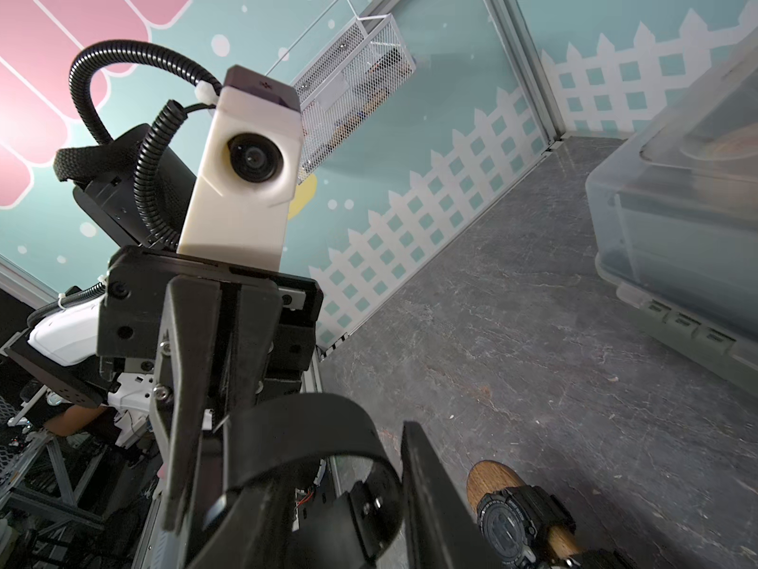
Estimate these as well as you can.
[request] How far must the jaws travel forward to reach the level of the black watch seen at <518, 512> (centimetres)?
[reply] Along the gripper's pointing direction, the black watch seen at <518, 512> lies ahead of the fingertips by 8.4cm.
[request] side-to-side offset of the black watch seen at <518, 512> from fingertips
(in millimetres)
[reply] The lateral move that lines the hand up with the black watch seen at <518, 512> is 137mm right.
